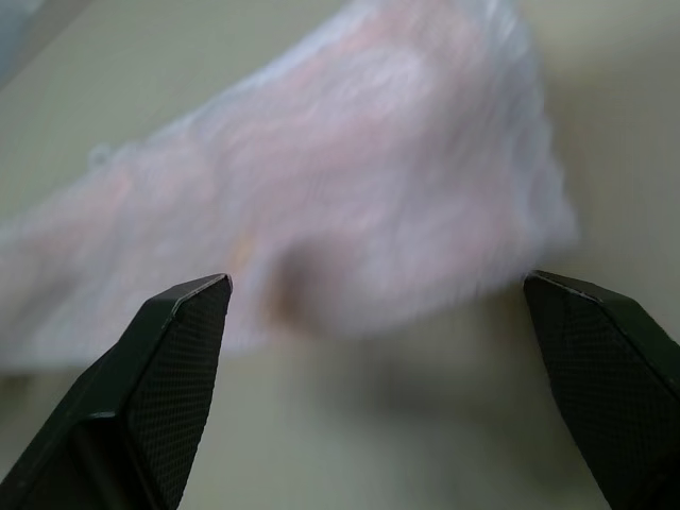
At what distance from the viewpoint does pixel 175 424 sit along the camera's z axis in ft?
0.226

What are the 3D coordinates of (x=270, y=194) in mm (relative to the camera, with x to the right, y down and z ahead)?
(-22, -21, 147)

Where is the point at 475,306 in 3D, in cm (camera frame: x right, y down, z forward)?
(3.3, 1.2, 9.8)

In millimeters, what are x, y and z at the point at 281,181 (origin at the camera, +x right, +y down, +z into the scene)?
(-19, -25, 145)

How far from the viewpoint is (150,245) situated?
0.187 m

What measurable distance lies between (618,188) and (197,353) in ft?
0.307

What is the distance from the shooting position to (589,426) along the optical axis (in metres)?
0.074

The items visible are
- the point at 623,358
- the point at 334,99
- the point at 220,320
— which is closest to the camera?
the point at 623,358

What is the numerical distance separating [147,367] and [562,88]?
107 mm

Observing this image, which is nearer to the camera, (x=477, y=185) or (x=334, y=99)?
(x=477, y=185)

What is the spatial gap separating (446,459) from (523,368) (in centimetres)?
2.7

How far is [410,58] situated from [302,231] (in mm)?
62

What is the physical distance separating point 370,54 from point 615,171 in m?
0.085

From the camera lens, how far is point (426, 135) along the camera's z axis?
116mm

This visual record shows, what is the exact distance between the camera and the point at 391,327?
0.359ft

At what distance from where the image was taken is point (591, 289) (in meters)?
0.077

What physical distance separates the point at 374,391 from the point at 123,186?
0.174 metres

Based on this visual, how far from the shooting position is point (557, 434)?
8.4 cm

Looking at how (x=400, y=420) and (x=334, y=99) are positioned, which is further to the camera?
(x=334, y=99)

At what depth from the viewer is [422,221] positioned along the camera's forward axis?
10.8cm

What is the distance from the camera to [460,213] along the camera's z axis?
0.104m

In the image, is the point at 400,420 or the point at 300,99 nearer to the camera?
the point at 400,420

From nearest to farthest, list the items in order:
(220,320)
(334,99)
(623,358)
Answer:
1. (623,358)
2. (220,320)
3. (334,99)
